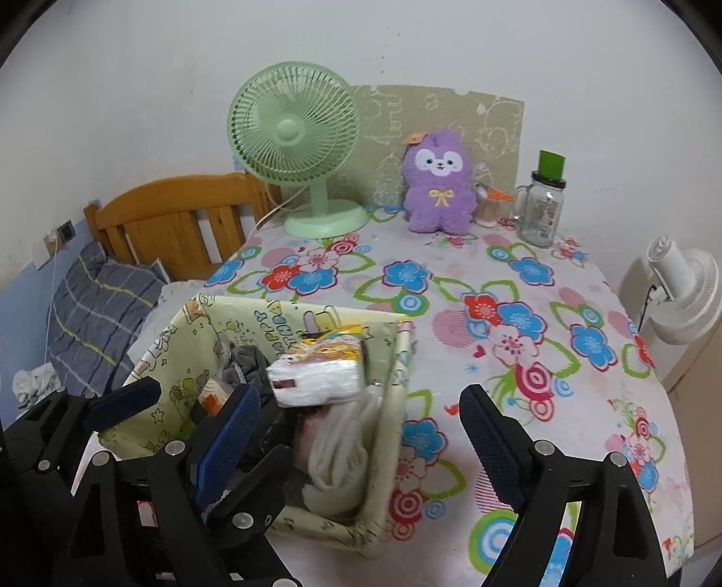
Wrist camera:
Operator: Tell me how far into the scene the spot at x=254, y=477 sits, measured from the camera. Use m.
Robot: 0.083 m
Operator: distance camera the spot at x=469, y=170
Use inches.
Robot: 19.7 in
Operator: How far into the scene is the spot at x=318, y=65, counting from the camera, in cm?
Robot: 32.5 cm
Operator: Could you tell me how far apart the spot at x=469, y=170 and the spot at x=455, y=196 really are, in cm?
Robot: 7.5 cm
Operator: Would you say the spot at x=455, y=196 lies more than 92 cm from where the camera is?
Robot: No
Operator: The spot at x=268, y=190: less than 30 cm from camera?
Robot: No
